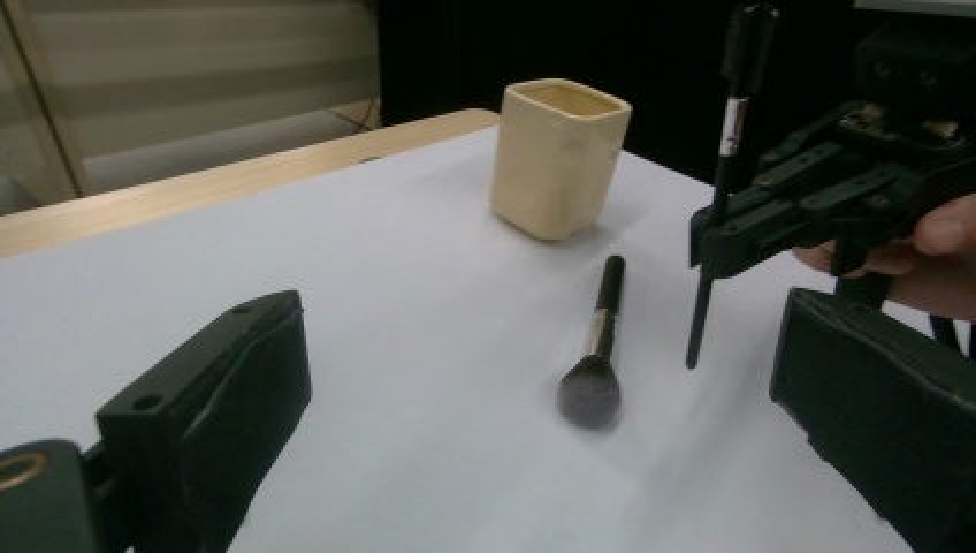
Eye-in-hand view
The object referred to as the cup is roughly 13.3 cm long.
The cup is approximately 9.4 cm in width.
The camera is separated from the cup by 35.1 cm.
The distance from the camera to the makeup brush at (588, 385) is 26.4 cm.
